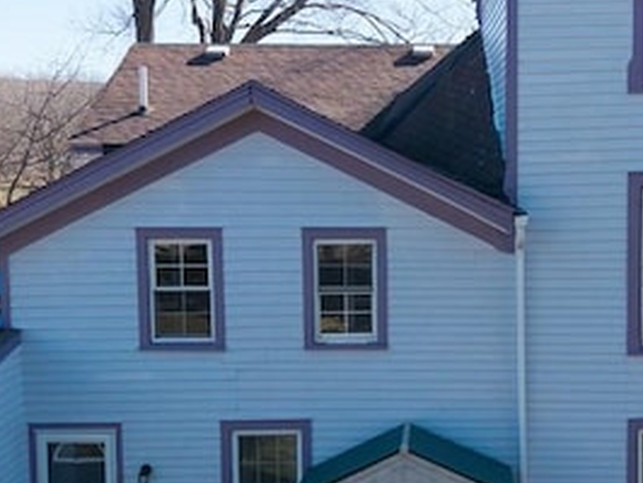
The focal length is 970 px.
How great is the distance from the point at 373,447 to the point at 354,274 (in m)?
1.99

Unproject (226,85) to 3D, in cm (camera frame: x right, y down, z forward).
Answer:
(-143, -240, 1535)

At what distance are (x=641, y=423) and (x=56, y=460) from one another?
266 inches

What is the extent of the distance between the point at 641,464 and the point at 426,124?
5586 mm

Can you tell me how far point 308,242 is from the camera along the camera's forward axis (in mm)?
11088

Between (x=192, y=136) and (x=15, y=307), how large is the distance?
284cm

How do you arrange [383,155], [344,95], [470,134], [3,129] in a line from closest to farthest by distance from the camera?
[383,155]
[470,134]
[344,95]
[3,129]

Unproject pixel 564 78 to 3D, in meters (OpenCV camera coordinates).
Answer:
(2.75, -1.84, 10.79)

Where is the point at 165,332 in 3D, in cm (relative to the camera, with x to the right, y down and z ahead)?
(-175, 104, 1135)

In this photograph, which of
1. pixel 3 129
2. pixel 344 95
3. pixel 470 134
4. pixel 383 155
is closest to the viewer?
pixel 383 155

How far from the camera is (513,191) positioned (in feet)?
36.0

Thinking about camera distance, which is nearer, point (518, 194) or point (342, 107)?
point (518, 194)

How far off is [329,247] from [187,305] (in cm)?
175

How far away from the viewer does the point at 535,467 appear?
36.3 feet

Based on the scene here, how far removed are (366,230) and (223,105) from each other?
208cm

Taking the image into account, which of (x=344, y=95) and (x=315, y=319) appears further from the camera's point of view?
(x=344, y=95)

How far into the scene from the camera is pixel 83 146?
13454 millimetres

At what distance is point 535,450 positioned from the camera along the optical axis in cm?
1105

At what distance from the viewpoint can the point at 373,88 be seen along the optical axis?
50.5ft

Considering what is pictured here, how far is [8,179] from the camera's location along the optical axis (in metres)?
29.2

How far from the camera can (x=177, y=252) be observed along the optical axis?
1129cm

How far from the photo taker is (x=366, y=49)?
16.7m

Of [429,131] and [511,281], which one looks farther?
[429,131]
